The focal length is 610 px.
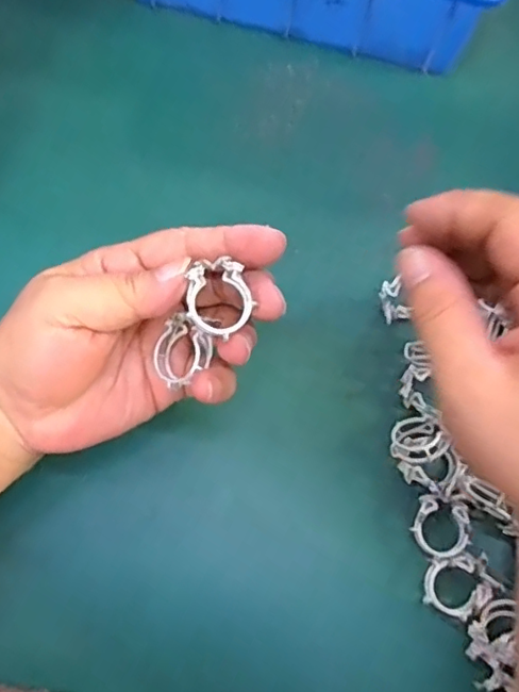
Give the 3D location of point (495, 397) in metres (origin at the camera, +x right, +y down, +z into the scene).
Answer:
(0.072, 0.015, 0.195)

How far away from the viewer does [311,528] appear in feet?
1.007

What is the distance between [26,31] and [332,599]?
395mm

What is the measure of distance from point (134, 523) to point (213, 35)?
12.58 inches

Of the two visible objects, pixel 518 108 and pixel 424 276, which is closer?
pixel 424 276

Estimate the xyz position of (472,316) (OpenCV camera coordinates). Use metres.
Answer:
(0.071, -0.010, 0.209)

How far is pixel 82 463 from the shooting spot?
311 mm

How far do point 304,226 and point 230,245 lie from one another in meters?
0.131

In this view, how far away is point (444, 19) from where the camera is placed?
35.8 cm

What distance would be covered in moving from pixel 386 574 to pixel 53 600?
0.520 ft

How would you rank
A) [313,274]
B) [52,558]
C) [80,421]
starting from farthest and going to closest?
[313,274] → [52,558] → [80,421]

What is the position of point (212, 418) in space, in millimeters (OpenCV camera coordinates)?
(-26, 38, 322)

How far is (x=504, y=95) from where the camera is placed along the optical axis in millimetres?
402

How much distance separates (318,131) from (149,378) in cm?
20.9

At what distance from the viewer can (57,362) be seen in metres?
0.223

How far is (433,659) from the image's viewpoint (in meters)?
0.296

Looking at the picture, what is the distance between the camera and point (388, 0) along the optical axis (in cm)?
35.6

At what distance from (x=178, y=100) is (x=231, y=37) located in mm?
64

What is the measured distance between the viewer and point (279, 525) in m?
0.308

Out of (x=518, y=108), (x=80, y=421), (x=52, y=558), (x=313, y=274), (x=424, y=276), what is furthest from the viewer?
(x=518, y=108)

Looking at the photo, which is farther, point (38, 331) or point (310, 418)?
point (310, 418)

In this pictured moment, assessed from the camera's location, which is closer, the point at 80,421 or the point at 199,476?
the point at 80,421

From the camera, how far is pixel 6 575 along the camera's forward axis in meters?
0.290
